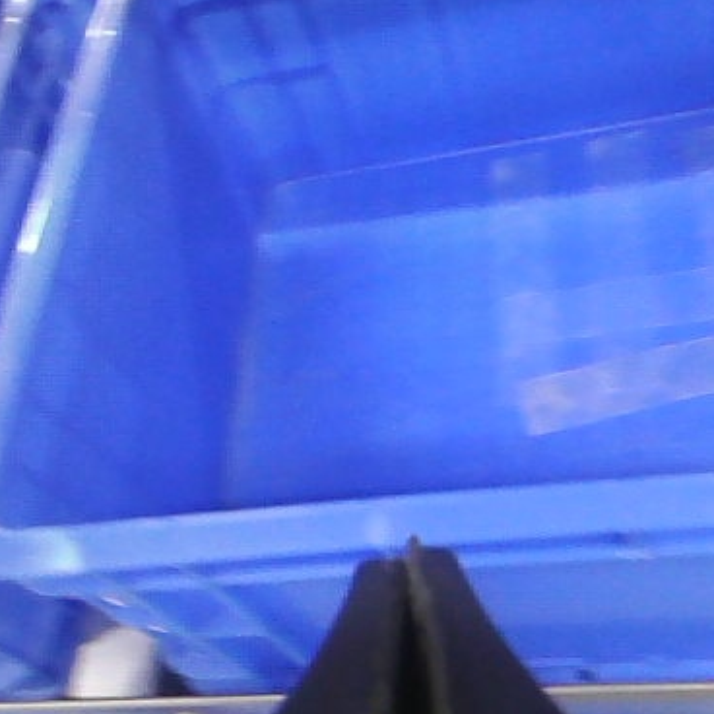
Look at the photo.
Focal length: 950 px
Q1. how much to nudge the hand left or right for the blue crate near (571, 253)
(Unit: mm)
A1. 92mm right.

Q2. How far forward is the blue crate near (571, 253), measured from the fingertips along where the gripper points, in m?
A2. 0.379m.

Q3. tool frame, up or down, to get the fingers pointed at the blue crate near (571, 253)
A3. Down.

